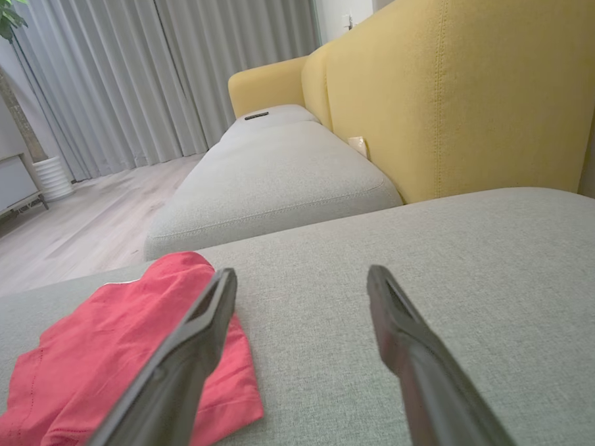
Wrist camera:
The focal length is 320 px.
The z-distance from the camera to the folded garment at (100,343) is 22 centimetres.
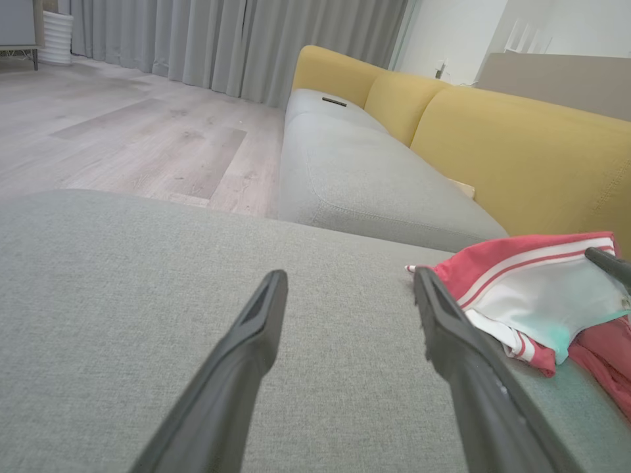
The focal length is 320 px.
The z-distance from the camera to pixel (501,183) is 93 centimetres.
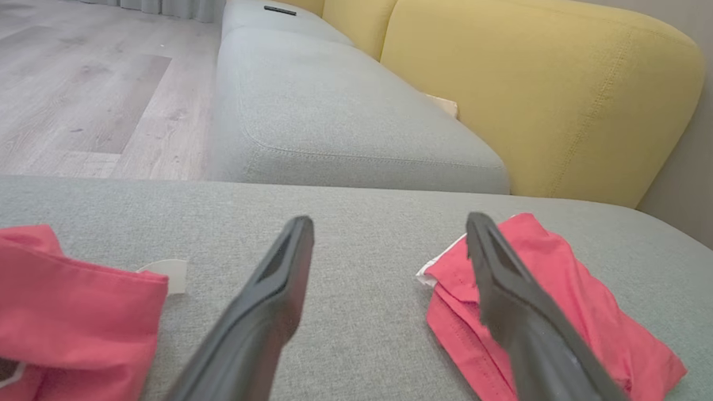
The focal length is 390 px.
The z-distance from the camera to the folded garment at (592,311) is 26 centimetres.
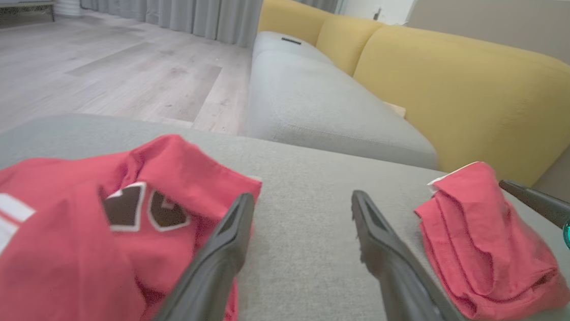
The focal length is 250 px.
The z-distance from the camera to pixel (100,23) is 260 centimetres.
